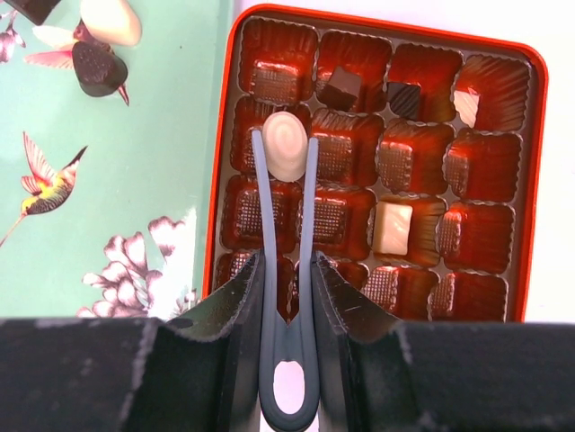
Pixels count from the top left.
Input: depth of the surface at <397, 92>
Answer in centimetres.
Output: Around 21.3 cm.
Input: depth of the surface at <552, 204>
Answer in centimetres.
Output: Around 26.3 cm.
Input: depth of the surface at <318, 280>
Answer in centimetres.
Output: Around 10.9 cm.
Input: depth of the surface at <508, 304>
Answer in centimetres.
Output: Around 20.6 cm.
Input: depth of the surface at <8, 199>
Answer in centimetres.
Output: Around 22.1 cm.
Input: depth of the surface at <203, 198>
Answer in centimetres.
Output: Around 23.4 cm.
